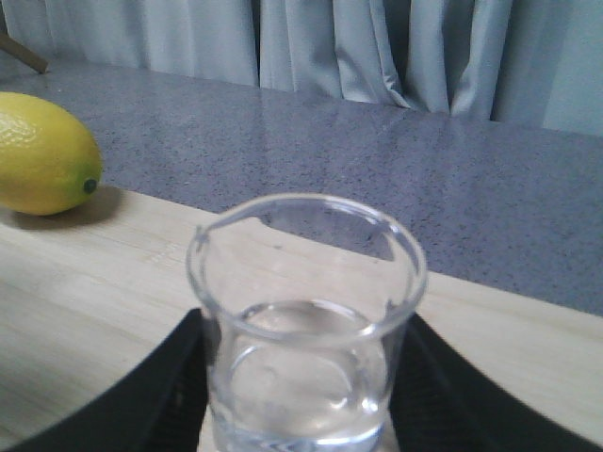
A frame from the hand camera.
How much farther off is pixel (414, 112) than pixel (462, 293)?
Approx. 296 mm
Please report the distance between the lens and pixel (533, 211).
Approx. 313 mm
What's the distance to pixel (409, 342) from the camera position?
Approx. 96 mm
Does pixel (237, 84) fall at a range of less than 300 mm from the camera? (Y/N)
N
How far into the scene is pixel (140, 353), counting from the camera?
Approx. 180 mm
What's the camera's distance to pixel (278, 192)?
Approx. 339 mm
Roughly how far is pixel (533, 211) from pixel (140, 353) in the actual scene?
Approx. 261 mm
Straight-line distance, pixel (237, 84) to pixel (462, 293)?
Approx. 478 mm
